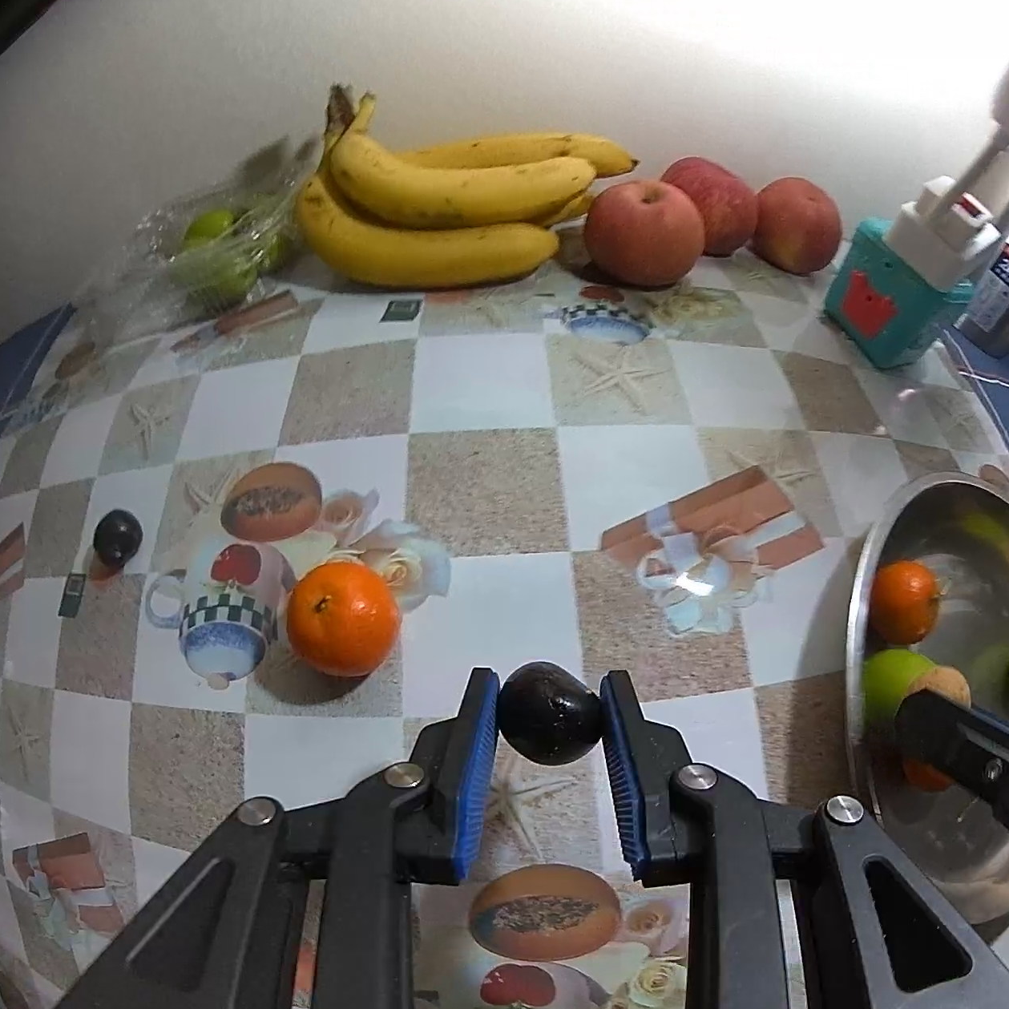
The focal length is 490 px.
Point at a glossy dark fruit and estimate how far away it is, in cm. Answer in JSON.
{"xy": [550, 717], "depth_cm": 10.6}
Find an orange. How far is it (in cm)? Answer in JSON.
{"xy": [341, 612], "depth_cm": 14.6}
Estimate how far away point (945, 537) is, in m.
0.20
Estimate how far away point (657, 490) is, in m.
0.21
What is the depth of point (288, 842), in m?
0.06
